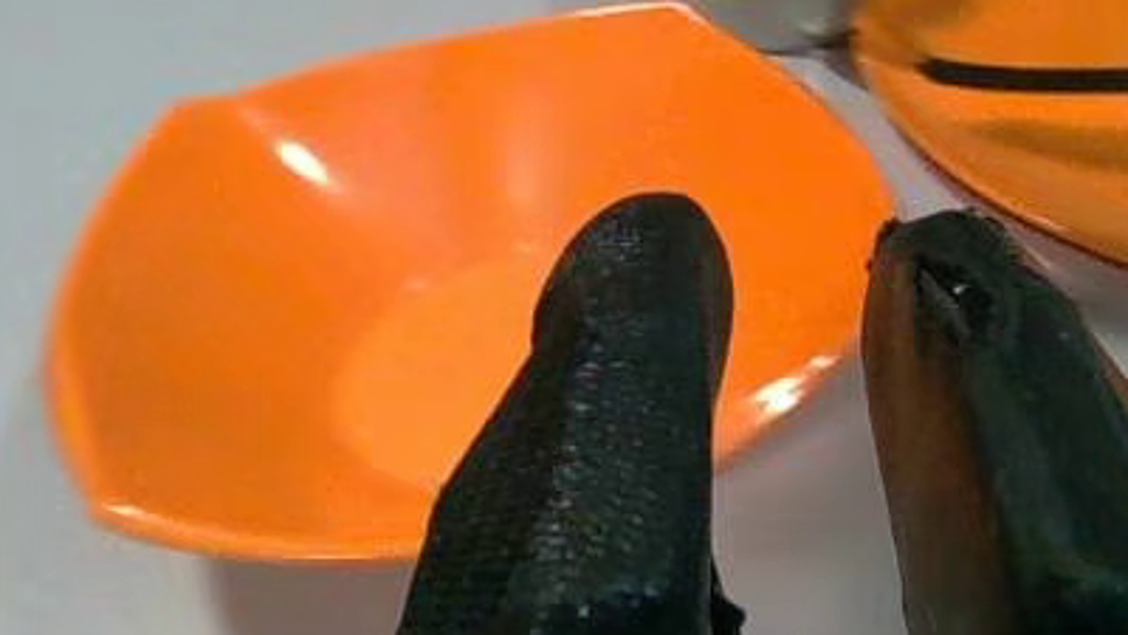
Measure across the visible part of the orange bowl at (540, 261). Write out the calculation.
Actual span ≈ 18.1 cm
Edges: (48, 402), (875, 166)
Apparent span = √((875 − 48)² + (402 − 166)²) = 860 px
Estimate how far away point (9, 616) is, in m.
0.251
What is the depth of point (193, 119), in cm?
31.6
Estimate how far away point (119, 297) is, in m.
0.265
